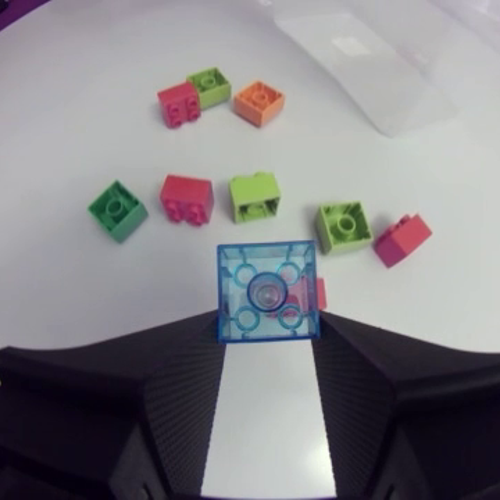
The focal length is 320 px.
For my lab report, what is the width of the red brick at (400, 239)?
2.4 centimeters
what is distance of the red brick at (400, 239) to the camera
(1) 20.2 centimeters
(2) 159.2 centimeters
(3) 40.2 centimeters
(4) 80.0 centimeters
(1)
